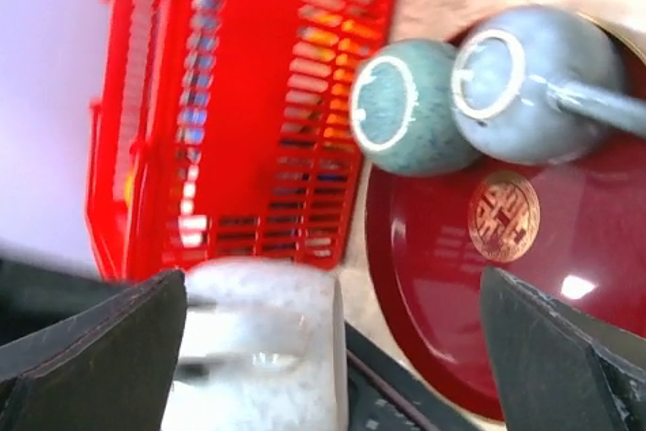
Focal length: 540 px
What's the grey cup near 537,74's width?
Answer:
3.8 inches
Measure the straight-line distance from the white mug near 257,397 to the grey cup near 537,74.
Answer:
8.7 inches
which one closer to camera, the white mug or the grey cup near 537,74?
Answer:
the white mug
